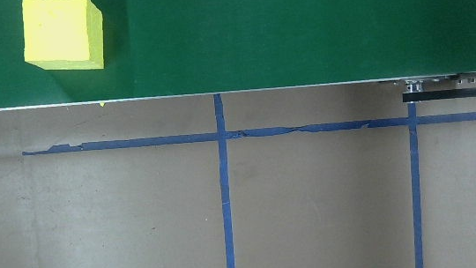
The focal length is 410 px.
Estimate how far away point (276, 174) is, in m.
0.52
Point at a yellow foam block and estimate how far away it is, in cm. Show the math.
Position in the image: (63, 38)
Edge pixels: (23, 34), (102, 32)
Apparent size = sqrt((102 - 23)^2 + (34 - 32)^2) = 79 px
Real size: about 7.5 cm
Distance from the camera = focal length * real size / apparent size = 410 * 7.5 / 79 = 38.9 cm
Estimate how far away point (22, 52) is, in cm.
43.3
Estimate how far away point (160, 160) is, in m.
0.52
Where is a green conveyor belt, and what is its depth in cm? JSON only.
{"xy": [361, 10], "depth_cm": 43.3}
